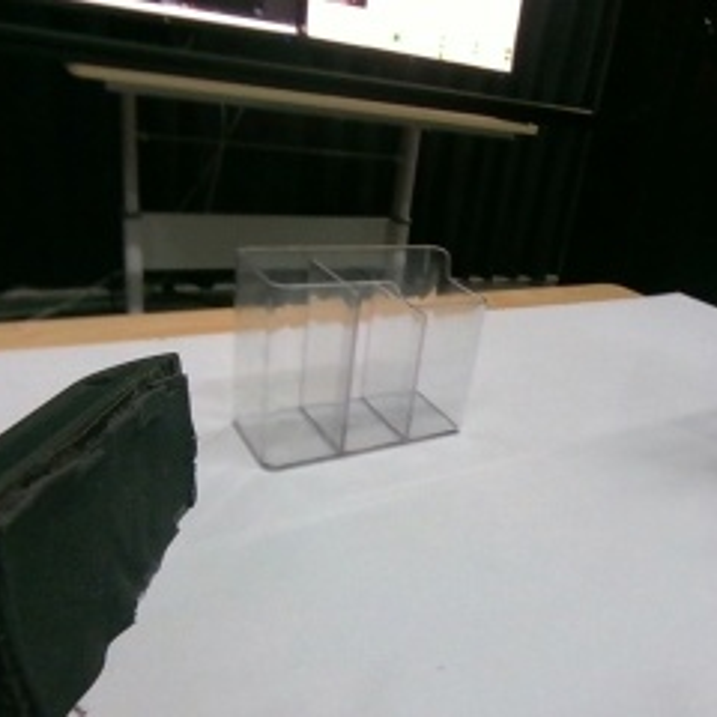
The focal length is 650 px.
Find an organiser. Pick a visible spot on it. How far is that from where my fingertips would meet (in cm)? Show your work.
Where the fingertips would meet: at (503, 402), depth ≈ 11.4 cm
Organiser: at (357, 315), depth ≈ 32.2 cm
Forward = object depth − fingertip depth = 32.2 − 11.4 = 20.8 cm
Right of the fingertips ≈ -5.5 cm
Down from the fingertips ≈ -2.9 cm
Straight-line distance = √(forward² + right² + down²) = √(20.8² + (-5.5)² + (-2.9)²) = 21.7 cm
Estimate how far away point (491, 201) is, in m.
2.696
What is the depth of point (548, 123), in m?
1.470
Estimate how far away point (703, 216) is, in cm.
154.8
